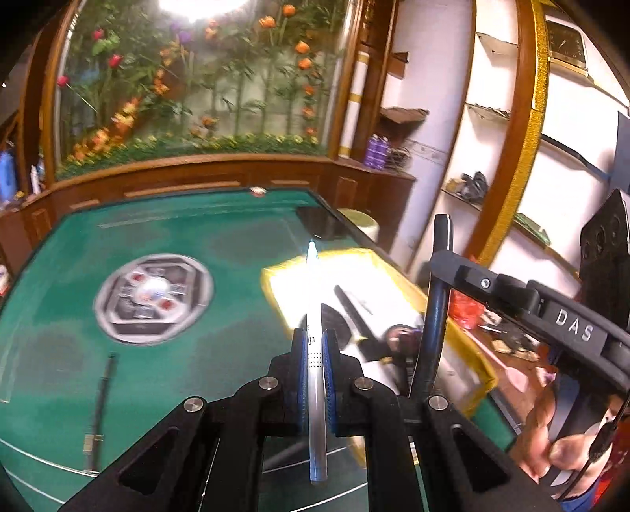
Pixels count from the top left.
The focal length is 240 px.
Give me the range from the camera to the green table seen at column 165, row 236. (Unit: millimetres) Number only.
420
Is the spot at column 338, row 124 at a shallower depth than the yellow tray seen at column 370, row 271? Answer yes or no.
No.
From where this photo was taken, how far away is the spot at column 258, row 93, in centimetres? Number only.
106
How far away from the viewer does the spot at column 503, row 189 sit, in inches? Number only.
33
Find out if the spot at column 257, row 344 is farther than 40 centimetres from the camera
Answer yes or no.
No.
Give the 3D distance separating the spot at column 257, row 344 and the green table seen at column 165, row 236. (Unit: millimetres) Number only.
317
